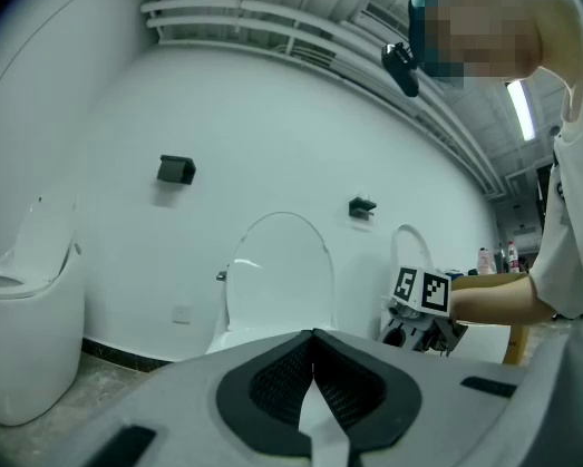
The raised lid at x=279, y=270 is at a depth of 54.6 centimeters.
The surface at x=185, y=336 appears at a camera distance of 67.1 centimeters.
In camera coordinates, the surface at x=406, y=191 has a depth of 130.0 centimeters.
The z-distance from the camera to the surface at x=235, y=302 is 46.6 centimeters.
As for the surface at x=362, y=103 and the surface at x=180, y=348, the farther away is the surface at x=362, y=103.
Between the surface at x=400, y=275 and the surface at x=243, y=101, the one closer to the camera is the surface at x=400, y=275.
